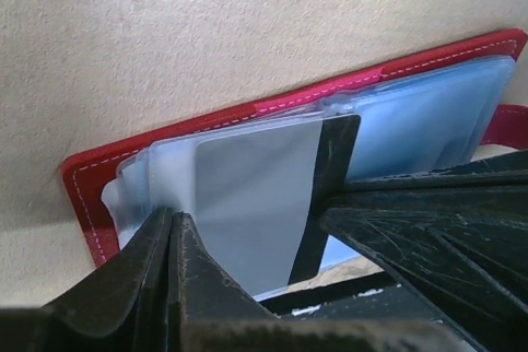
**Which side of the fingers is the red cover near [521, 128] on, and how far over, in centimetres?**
13.9 centimetres to the right.

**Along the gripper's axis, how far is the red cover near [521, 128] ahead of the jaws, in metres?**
Approx. 0.047 metres.

